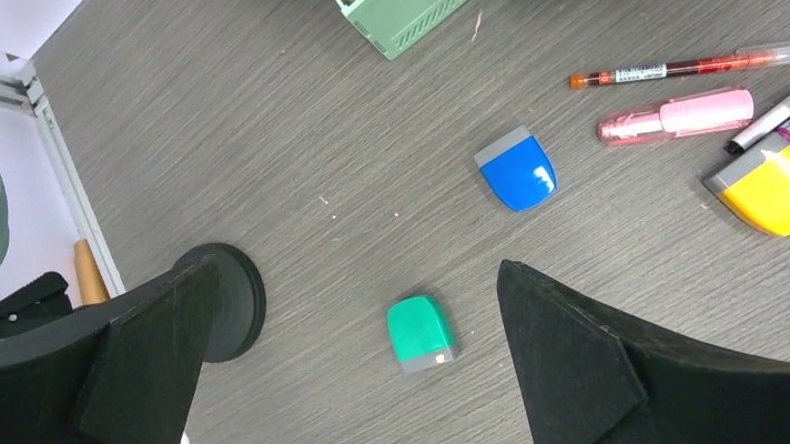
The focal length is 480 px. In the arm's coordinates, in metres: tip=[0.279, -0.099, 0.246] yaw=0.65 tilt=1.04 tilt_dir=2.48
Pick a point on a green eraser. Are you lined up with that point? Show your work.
Green eraser: pixel (419, 333)
Spot straight below the gripper: (481, 265)
Error right in the picture ≈ -0.042 m
Error up in the picture ≈ -0.050 m
Picture right, in the arm's axes = (cos(yaw), sin(yaw)) = (cos(0.65), sin(0.65)) = (0.796, 0.605)
Picture up, in the arm's axes = (-sin(yaw), cos(yaw)) = (-0.605, 0.796)
Move = error right * picture right + error up * picture up = -0.042 * (0.796, 0.605) + (-0.050) * (-0.605, 0.796) = (-0.003, -0.065) m
Goal = tip + move = (0.279, -0.099) + (-0.003, -0.065) = (0.276, -0.164) m
Distance to move = sqrt((-0.003)^2 + (-0.065)^2) = 0.065 m
Lined up (within 0.02 m)? 0.065 >= 0.02, so no
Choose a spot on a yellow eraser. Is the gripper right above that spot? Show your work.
Yellow eraser: pixel (777, 187)
Spot straight below the gripper: (481, 265)
Error right in the picture ≈ 0.176 m
Error up in the picture ≈ 0.046 m
Picture right, in the arm's axes = (cos(yaw), sin(yaw)) = (cos(0.65), sin(0.65)) = (0.796, 0.605)
Picture up, in the arm's axes = (-sin(yaw), cos(yaw)) = (-0.605, 0.796)
Move = error right * picture right + error up * picture up = 0.176 * (0.796, 0.605) + 0.046 * (-0.605, 0.796) = (0.112, 0.143) m
Goal = tip + move = (0.279, -0.099) + (0.112, 0.143) = (0.391, 0.044) m
Distance to move = sqrt(0.112^2 + 0.143^2) = 0.182 m
Lined up (within 0.02 m)? 0.182 >= 0.02, so no
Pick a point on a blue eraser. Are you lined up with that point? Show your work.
Blue eraser: pixel (517, 169)
Spot straight below the gripper: (481, 265)
Error right in the picture ≈ 0.030 m
Error up in the picture ≈ 0.066 m
Picture right, in the arm's axes = (cos(yaw), sin(yaw)) = (cos(0.65), sin(0.65)) = (0.796, 0.605)
Picture up, in the arm's axes = (-sin(yaw), cos(yaw)) = (-0.605, 0.796)
Move = error right * picture right + error up * picture up = 0.030 * (0.796, 0.605) + 0.066 * (-0.605, 0.796) = (-0.016, 0.071) m
Goal = tip + move = (0.279, -0.099) + (-0.016, 0.071) = (0.263, -0.028) m
Distance to move = sqrt((-0.016)^2 + 0.071^2) = 0.073 m
Lined up (within 0.02 m)? 0.073 >= 0.02, so no
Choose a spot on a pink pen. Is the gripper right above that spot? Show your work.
Pink pen: pixel (677, 115)
Spot straight below the gripper: (481, 265)
Error right in the picture ≈ 0.130 m
Error up in the picture ≈ 0.095 m
Picture right, in the arm's axes = (cos(yaw), sin(yaw)) = (cos(0.65), sin(0.65)) = (0.796, 0.605)
Picture up, in the arm's axes = (-sin(yaw), cos(yaw)) = (-0.605, 0.796)
Move = error right * picture right + error up * picture up = 0.130 * (0.796, 0.605) + 0.095 * (-0.605, 0.796) = (0.046, 0.154) m
Goal = tip + move = (0.279, -0.099) + (0.046, 0.154) = (0.325, 0.055) m
Distance to move = sqrt(0.046^2 + 0.154^2) = 0.161 m
Lined up (within 0.02 m)? 0.161 >= 0.02, so no
